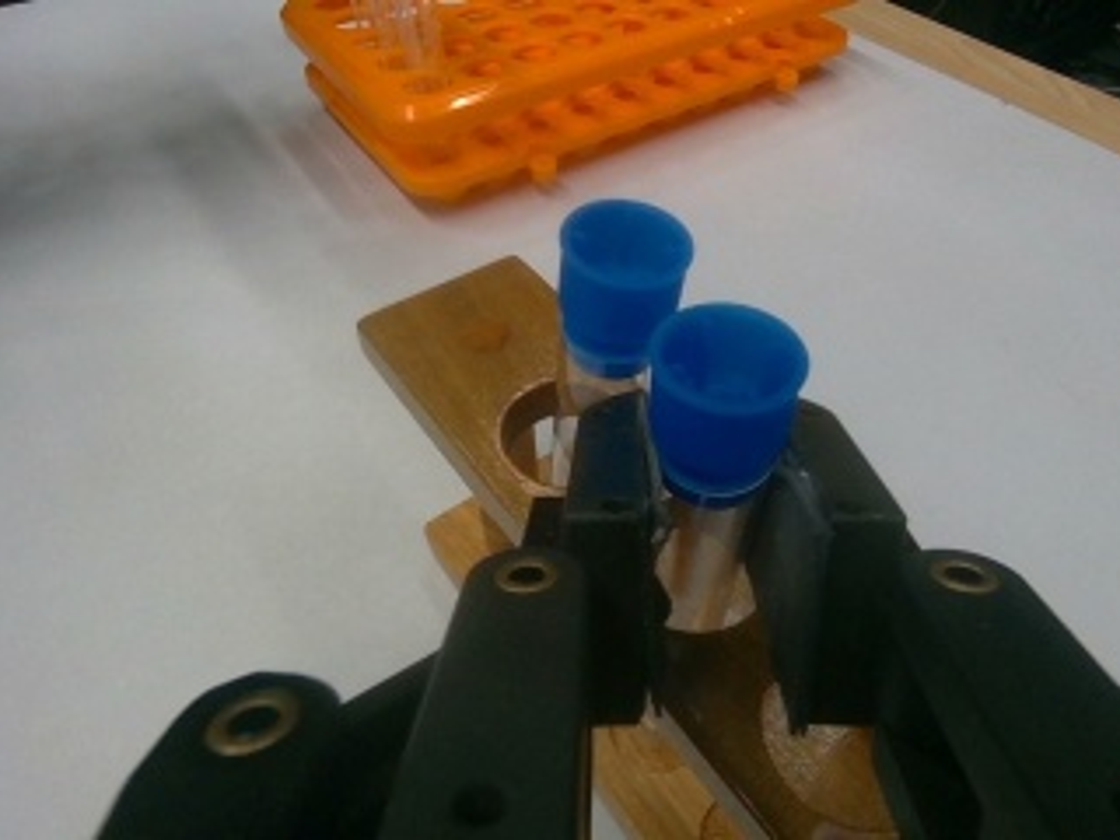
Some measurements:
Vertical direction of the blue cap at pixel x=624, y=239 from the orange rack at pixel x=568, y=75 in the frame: down
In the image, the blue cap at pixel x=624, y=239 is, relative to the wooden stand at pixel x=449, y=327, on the right.
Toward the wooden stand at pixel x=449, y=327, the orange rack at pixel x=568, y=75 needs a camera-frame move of 1 centimeter to the left, 11 centimeters down and 15 centimeters back.
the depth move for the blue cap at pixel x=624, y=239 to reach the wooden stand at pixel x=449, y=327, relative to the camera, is farther
